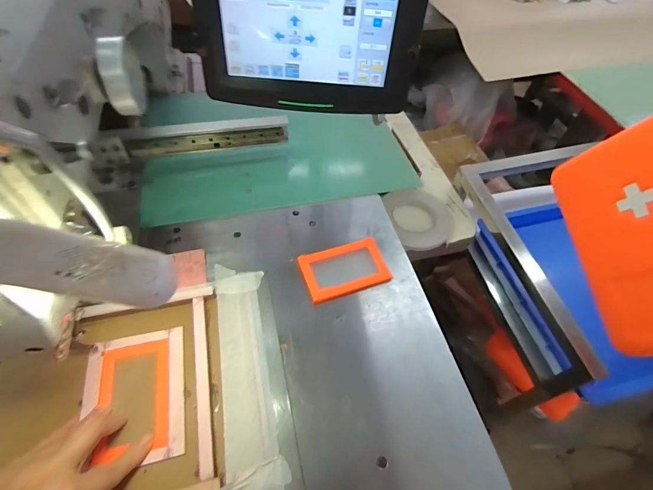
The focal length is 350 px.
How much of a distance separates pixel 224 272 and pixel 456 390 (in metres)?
0.293

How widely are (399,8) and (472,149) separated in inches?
34.59

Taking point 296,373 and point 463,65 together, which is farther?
point 463,65

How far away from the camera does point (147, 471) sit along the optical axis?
310 mm

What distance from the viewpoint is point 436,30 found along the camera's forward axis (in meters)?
1.037

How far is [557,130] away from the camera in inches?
66.54

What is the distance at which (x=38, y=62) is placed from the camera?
10.09 inches

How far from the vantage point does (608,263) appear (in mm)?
428

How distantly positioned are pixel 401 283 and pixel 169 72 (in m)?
0.551

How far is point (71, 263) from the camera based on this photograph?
17.4 centimetres

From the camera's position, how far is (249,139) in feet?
1.754

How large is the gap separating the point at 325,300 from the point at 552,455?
105.3 centimetres

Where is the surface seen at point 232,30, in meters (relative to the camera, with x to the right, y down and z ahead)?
(-0.087, -0.198, 0.326)

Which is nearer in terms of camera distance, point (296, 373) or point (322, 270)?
point (296, 373)

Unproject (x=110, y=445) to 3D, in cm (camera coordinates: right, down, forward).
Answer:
(-19.6, 18.1, 31.9)

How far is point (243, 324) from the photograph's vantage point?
15.55 inches

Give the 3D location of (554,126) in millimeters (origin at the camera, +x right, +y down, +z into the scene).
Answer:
(1092, -568, 1695)

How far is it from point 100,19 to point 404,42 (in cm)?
34.0

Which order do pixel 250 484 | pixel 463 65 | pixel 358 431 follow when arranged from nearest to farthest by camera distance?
pixel 250 484
pixel 358 431
pixel 463 65

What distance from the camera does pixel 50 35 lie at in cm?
28.4

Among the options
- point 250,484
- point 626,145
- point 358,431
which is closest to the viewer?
point 250,484

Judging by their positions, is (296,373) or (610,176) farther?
(610,176)

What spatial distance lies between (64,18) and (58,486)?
38.1cm
